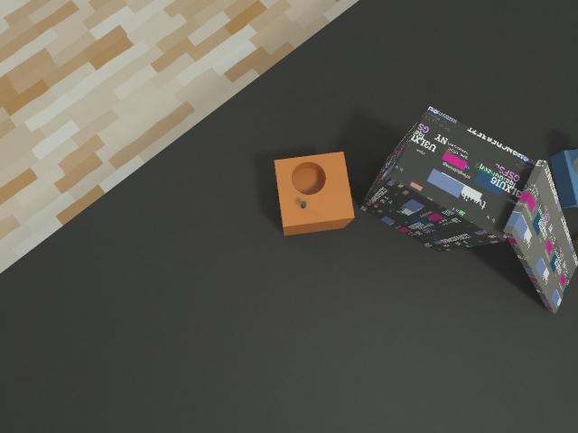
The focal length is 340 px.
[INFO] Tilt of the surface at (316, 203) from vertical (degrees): 90 deg
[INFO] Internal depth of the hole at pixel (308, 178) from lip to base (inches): 0.8 in
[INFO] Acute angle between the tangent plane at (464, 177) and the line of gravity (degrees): 90 deg
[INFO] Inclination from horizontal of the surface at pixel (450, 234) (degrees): 90 deg
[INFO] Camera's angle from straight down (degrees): 10 deg
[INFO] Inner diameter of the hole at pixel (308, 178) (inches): 1.4 in
